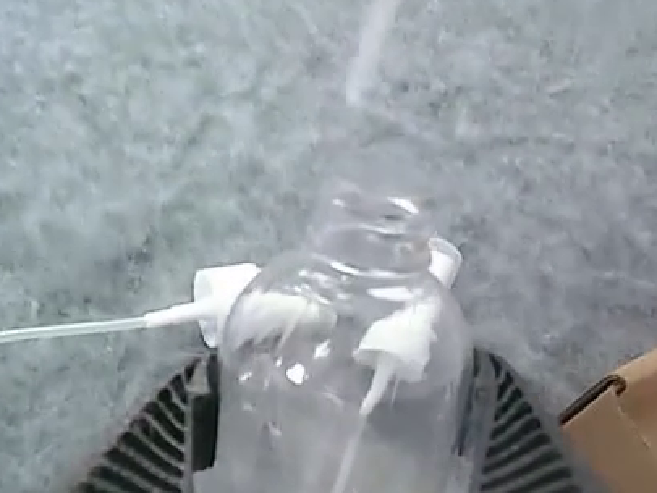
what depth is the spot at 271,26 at It's 30.9 centimeters away.
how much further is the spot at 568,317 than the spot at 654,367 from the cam I'd say 6.8 centimeters.
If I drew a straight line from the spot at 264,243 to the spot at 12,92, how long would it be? It comes to 10.8 centimeters.
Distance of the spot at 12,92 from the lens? Approximately 27.0 centimeters.
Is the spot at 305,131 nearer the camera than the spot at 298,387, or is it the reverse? Closer: the spot at 298,387
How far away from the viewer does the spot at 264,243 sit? 24.9 centimeters.
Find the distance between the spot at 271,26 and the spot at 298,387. They're about 21.6 centimeters apart.
